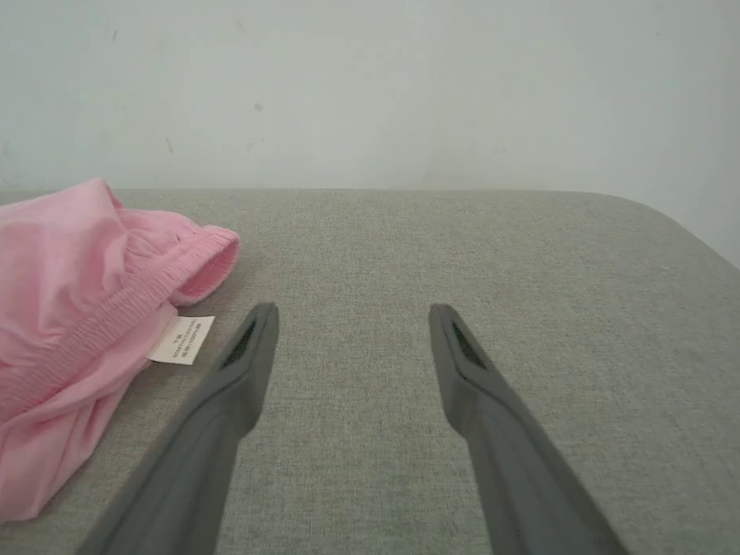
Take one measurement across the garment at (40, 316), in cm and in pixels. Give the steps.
Actual size ≈ 13.9 cm
Edges: (40, 197), (40, 508)
Size in the image = 508 - 197 = 311 px
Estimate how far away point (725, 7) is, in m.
0.416
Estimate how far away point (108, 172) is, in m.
0.542
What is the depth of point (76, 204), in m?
0.197
